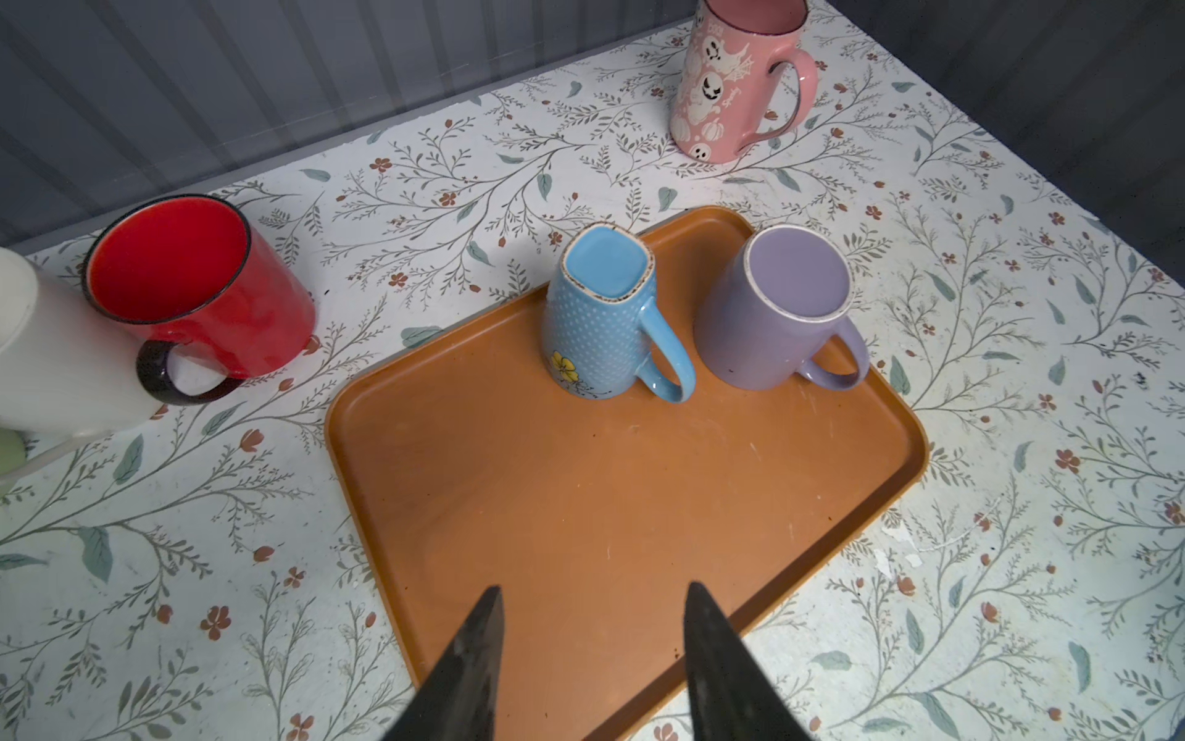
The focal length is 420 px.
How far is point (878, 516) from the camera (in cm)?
28.8
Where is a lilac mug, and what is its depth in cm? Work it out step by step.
Position in the image: (775, 307)
Opposite edges: (781, 225), (781, 382)
Span in pixels = 382 - 225 = 157 px
Real span ≈ 10.4 cm
Distance = focal length × real span / span in pixels = 420 × 10.4 / 157 = 27.8 cm
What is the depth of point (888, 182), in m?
0.431
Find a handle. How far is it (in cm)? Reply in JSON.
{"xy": [821, 376], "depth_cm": 31.4}
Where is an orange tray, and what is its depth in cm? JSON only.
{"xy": [582, 502], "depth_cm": 28.8}
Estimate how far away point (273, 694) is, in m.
0.240
